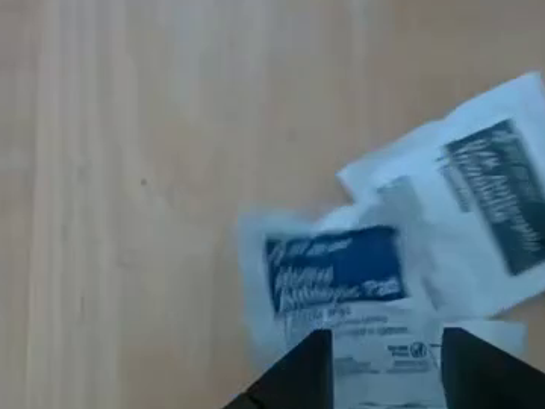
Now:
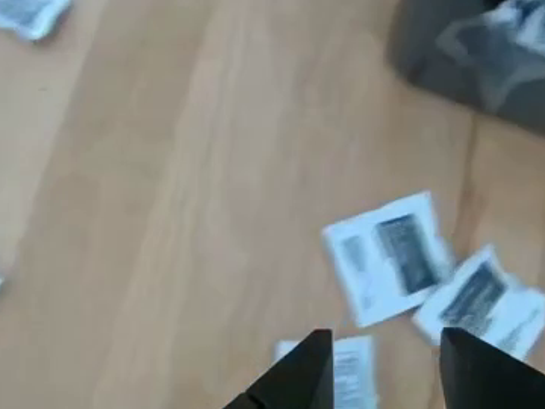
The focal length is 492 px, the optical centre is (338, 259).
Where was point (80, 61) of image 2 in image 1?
out of view
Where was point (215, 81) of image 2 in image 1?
out of view
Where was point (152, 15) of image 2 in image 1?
out of view
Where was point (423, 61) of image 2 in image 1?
out of view
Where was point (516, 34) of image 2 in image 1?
out of view
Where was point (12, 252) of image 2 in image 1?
out of view
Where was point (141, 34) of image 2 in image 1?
out of view
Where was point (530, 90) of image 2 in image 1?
out of view
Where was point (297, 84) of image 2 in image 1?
out of view
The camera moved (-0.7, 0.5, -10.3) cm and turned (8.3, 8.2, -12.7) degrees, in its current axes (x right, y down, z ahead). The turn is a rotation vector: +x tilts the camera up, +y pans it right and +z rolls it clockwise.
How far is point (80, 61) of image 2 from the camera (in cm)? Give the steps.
Same point in image 1: out of view, so can't triangulate
Depth by eye: about 22.0 cm
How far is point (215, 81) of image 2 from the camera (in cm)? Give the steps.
Same point in image 1: out of view, so can't triangulate
Depth by eye: about 23.1 cm
